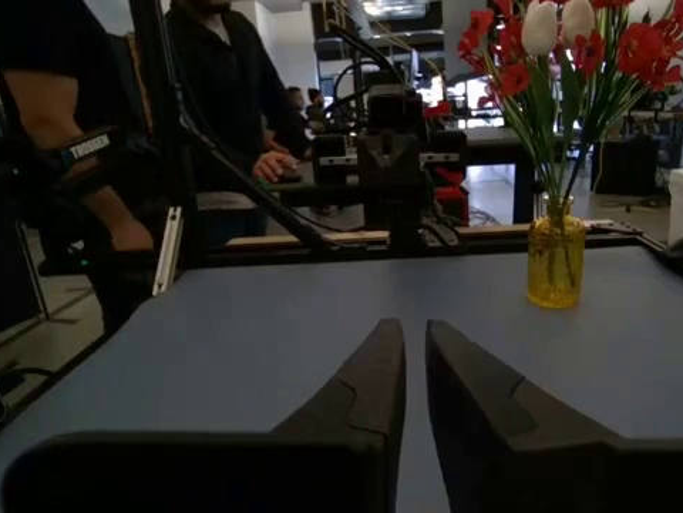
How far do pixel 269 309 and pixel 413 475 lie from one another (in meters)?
0.331

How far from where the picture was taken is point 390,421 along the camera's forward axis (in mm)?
62

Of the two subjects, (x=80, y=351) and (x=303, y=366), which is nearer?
(x=303, y=366)

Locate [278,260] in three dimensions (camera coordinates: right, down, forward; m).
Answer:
(-0.103, 0.006, 0.773)

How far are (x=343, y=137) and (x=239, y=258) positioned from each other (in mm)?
305

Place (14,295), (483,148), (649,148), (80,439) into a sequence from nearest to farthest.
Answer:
(80,439) < (483,148) < (14,295) < (649,148)

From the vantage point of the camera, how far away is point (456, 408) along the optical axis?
0.266 feet

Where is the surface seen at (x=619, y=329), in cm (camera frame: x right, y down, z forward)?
(29.5, 7.8, 46.8)

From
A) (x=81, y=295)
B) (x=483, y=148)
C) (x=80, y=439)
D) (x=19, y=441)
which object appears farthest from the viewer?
(x=81, y=295)

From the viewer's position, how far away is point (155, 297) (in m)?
0.680

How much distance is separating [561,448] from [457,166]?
54.1cm

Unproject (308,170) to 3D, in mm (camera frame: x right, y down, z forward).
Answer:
(-87, -229, 1240)

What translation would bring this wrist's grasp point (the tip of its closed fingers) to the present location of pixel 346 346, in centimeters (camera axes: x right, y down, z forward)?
(-1.2, 7.7, 38.4)

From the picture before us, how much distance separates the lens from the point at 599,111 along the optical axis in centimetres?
40.4

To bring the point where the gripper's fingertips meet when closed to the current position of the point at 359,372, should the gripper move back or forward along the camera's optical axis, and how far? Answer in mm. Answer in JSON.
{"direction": "back", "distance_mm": 32}

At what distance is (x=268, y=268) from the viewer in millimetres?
753

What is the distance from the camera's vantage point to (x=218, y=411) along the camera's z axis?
0.405m

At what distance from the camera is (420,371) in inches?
16.96

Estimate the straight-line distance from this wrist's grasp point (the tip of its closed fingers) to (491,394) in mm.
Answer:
40

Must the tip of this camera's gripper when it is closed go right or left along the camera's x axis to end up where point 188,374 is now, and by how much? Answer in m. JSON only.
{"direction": "left", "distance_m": 0.170}

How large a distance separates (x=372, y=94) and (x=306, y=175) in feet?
2.141

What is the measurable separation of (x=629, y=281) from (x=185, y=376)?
1.799 feet

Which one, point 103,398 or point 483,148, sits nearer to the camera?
point 103,398

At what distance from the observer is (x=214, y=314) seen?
1.971 ft

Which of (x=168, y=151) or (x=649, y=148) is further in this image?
(x=649, y=148)

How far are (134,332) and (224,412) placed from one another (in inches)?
9.06

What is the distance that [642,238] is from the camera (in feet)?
2.268
